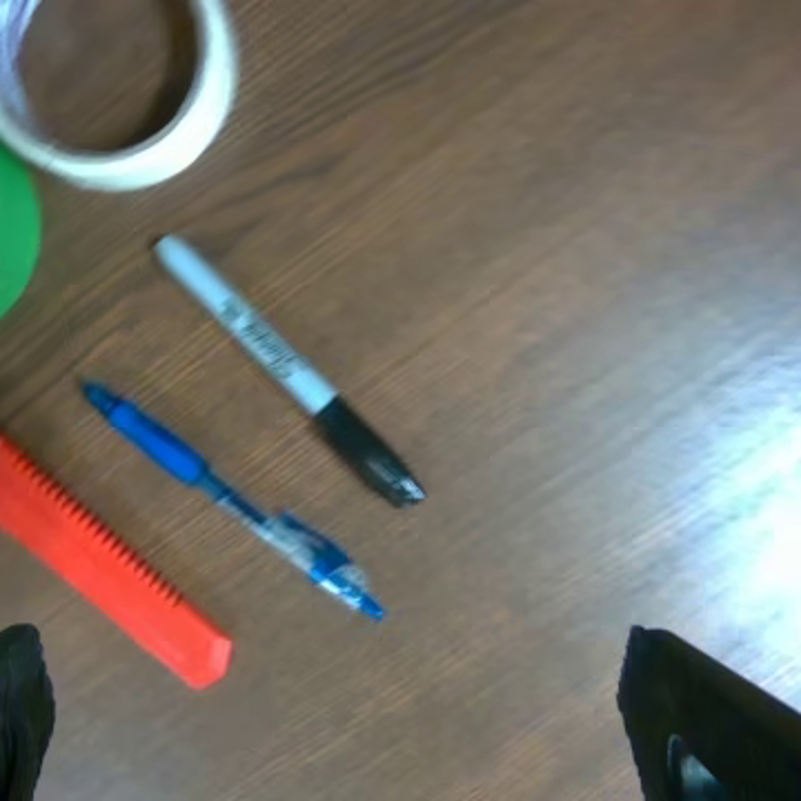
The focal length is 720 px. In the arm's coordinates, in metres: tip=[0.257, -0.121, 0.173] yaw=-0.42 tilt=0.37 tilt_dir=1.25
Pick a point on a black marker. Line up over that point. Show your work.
Black marker: pixel (354, 441)
Where the gripper would land: (360, 464)
Error right in the image ≈ -0.002 m
Error up in the image ≈ 0.009 m
Image right, in the arm's axes = (cos(yaw), sin(yaw)) = (cos(-0.42), sin(-0.42)) = (0.913, -0.408)
Image up, in the arm's axes = (-sin(yaw), cos(yaw)) = (0.408, 0.913)
Move = error right · image right + error up · image up = -0.002 · (0.913, -0.408) + 0.009 · (0.408, 0.913) = (0.002, 0.009) m
Goal = tip + move = (0.257, -0.121) + (0.002, 0.009) = (0.259, -0.112) m
Distance to move = √(0.002² + 0.009²) = 0.009 m
Lined up before moving (within 0.02 m)? 0.009 < 0.02, so yes
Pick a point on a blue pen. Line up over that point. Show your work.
Blue pen: pixel (285, 532)
Where the gripper would land: (360, 464)
Error right in the image ≈ -0.028 m
Error up in the image ≈ -0.028 m
Image right, in the arm's axes = (cos(yaw), sin(yaw)) = (cos(-0.42), sin(-0.42)) = (0.913, -0.408)
Image up, in the arm's axes = (-sin(yaw), cos(yaw)) = (0.408, 0.913)
Move = error right · image right + error up · image up = -0.028 · (0.913, -0.408) + (-0.028) · (0.408, 0.913) = (-0.037, -0.014) m
Goal = tip + move = (0.257, -0.121) + (-0.037, -0.014) = (0.220, -0.135) m
Distance to move = √((-0.037)² + (-0.014)²) = 0.040 m
Lined up before moving (within 0.02 m)? 0.040 ≥ 0.02, so no
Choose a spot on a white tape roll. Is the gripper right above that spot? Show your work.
White tape roll: pixel (121, 170)
Where the gripper would land: (360, 464)
Error right in the image ≈ -0.085 m
Error up in the image ≈ 0.104 m
Image right, in the arm's axes = (cos(yaw), sin(yaw)) = (cos(-0.42), sin(-0.42)) = (0.913, -0.408)
Image up, in the arm's axes = (-sin(yaw), cos(yaw)) = (0.408, 0.913)
Move = error right · image right + error up · image up = -0.085 · (0.913, -0.408) + 0.104 · (0.408, 0.913) = (-0.035, 0.130) m
Goal = tip + move = (0.257, -0.121) + (-0.035, 0.130) = (0.222, 0.009) m
Distance to move = √((-0.035)² + 0.130²) = 0.135 m
Lined up (within 0.02 m)? 0.135 ≥ 0.02, so no
